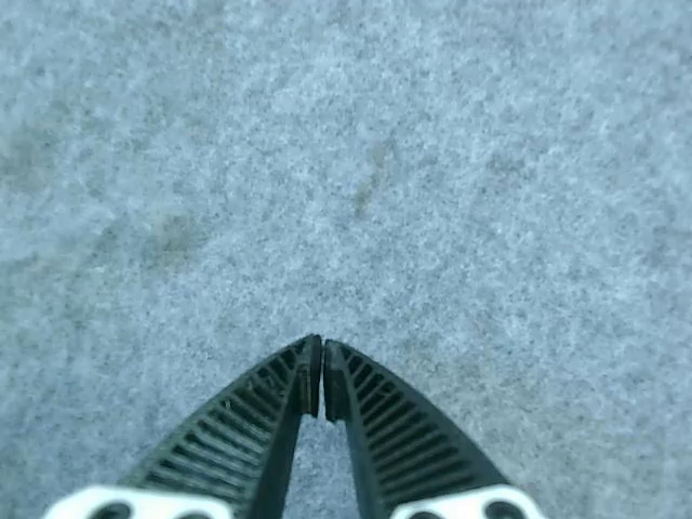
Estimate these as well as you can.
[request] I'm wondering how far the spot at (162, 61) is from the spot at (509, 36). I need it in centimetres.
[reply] Roughly 10.8 cm.
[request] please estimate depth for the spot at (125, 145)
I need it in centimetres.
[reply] Roughly 15.2 cm.
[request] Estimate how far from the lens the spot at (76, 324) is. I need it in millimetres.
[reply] Roughly 145 mm.
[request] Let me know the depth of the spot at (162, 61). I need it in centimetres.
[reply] Roughly 15.5 cm.
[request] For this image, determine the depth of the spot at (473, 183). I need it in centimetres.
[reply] Roughly 14.2 cm.
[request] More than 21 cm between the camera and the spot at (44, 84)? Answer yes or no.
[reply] No.
